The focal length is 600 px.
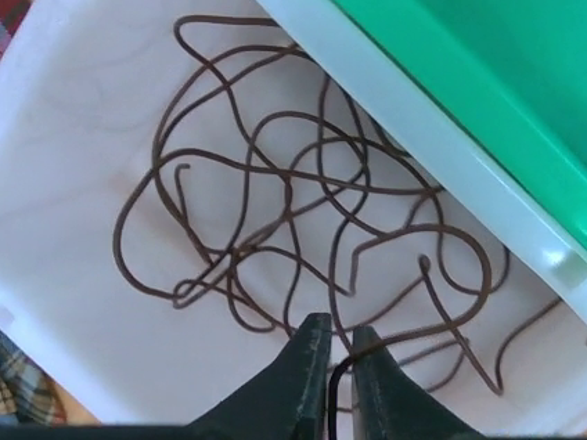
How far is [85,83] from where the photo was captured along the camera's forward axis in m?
0.149

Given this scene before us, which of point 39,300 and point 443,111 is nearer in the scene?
point 443,111

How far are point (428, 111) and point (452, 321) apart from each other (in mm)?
105

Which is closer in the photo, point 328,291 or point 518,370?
point 518,370

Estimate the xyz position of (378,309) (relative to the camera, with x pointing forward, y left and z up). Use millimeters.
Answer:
(208, -30, -32)

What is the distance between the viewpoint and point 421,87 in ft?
0.389

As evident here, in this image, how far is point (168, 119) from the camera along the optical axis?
20.6 centimetres

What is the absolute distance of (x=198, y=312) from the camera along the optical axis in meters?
0.203

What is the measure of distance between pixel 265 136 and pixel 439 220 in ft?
0.211

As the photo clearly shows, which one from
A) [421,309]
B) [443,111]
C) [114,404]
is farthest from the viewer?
[421,309]

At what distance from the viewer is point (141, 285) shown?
19.4 centimetres

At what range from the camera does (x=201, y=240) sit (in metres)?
0.218

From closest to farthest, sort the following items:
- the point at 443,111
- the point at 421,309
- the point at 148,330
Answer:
the point at 443,111, the point at 148,330, the point at 421,309

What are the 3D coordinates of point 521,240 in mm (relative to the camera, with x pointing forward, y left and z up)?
(117, -46, -4)

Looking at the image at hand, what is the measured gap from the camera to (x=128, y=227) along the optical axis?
7.97 inches

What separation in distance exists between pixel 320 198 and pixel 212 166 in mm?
39

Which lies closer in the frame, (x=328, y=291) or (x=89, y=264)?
(x=89, y=264)

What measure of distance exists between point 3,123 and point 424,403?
119 mm

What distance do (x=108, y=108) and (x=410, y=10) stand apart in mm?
90

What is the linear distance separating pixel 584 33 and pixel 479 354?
0.353 feet

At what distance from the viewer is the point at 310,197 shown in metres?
0.205

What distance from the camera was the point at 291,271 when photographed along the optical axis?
0.702 ft

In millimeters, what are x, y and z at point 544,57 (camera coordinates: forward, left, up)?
(175, -75, 48)
